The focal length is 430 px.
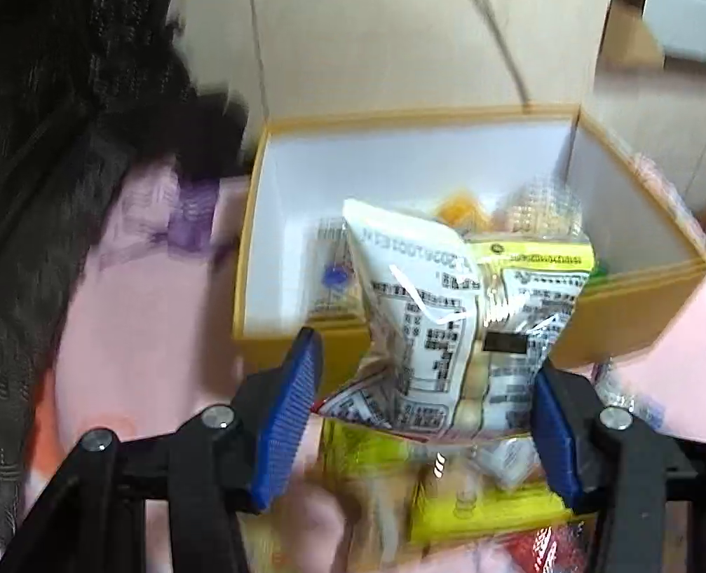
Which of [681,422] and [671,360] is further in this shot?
[671,360]

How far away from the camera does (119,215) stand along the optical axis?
475 millimetres

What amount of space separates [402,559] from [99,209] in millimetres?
421

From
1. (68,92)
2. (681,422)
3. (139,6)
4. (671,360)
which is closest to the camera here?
(681,422)

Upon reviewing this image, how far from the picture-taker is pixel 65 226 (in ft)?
1.17

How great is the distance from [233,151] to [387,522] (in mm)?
429

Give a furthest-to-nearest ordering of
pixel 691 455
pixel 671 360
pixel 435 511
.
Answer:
pixel 671 360
pixel 435 511
pixel 691 455

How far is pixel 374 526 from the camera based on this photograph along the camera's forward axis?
228 millimetres

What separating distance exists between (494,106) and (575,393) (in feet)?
1.82

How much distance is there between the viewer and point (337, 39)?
46.6 centimetres

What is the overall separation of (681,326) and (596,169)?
183 mm

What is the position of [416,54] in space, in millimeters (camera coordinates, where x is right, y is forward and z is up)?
(75, 484, 293)

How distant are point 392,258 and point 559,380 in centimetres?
4.9

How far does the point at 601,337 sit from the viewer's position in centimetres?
27.3

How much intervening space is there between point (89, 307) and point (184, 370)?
5.61 inches

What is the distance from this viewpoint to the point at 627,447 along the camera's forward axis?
63 millimetres

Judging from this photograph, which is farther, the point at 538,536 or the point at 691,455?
the point at 538,536

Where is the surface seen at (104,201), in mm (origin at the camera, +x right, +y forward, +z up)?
(-275, 408, 81)

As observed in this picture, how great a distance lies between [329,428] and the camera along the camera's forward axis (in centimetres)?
30.3

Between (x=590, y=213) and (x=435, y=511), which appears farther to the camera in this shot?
(x=590, y=213)

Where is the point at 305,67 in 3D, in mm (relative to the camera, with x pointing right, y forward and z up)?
(-67, 493, 273)

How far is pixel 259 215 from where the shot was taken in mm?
323

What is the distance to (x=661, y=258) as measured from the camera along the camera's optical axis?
0.29m
